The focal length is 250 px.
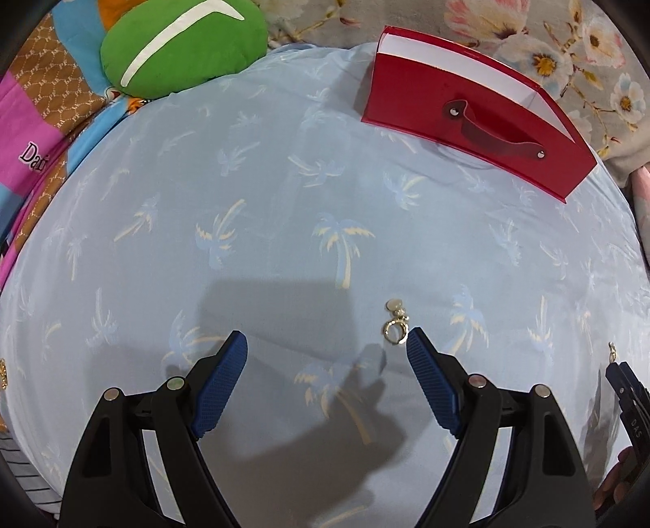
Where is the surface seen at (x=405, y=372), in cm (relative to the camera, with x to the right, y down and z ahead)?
(4.6, 6.1, 12.8)

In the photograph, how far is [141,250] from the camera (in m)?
0.157

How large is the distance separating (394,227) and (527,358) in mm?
145

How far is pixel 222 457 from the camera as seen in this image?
9.7 centimetres

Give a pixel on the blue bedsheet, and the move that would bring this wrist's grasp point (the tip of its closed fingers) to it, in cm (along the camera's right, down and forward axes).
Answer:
(285, 203), offset (-3.0, -8.0, 5.3)

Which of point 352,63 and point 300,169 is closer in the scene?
point 300,169

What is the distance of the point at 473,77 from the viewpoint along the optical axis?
0.170 m

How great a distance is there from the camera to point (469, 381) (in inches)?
2.72

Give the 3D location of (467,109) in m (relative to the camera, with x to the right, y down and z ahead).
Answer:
(0.144, -0.156, 0.188)

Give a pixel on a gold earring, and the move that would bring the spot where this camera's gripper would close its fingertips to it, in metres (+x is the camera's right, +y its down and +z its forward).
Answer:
[395, 329], offset (0.041, 0.004, 0.010)

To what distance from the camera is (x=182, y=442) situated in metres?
0.045

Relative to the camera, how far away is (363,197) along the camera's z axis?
19.1 centimetres

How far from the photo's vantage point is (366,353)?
5.23 inches

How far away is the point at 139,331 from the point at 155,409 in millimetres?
101

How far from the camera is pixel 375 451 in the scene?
0.104 metres

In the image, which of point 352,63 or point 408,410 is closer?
point 408,410

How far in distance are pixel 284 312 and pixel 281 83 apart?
1.153ft

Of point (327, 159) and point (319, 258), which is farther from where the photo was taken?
point (327, 159)

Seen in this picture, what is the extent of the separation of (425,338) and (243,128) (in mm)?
264
